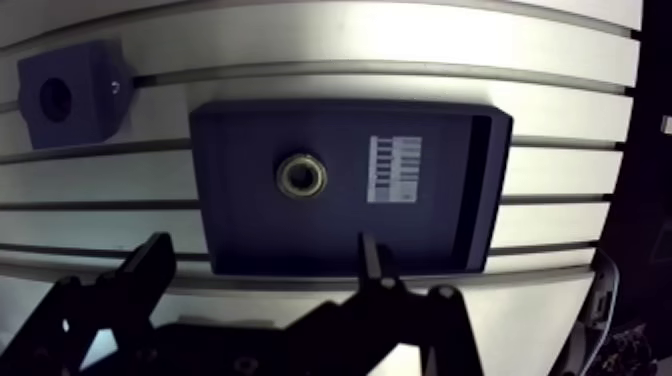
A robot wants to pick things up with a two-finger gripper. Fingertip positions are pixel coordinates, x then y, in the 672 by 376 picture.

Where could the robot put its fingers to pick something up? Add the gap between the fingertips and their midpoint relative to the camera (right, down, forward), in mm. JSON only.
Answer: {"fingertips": [[265, 164], [341, 182]], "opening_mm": 54, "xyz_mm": [-20, -18, 267]}

